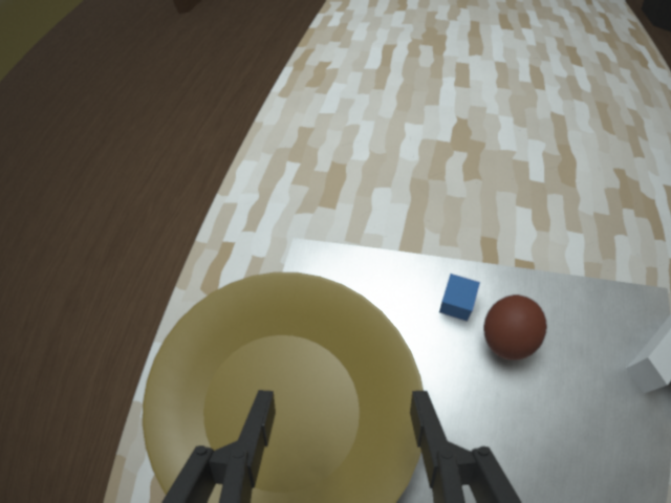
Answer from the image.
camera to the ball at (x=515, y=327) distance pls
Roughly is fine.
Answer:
210 millimetres
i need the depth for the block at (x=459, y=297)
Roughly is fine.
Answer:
245 millimetres
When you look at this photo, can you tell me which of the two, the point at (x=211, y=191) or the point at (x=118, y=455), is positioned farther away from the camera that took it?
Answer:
The point at (x=211, y=191)
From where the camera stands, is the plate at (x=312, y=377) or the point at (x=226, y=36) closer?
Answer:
The plate at (x=312, y=377)
